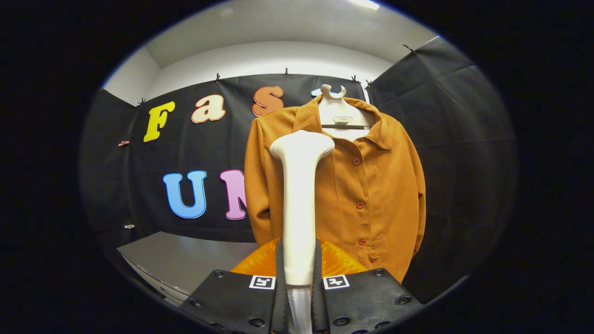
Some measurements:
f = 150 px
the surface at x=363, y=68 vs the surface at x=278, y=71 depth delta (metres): 0.183
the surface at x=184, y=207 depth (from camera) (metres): 0.672
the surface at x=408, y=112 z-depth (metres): 0.668
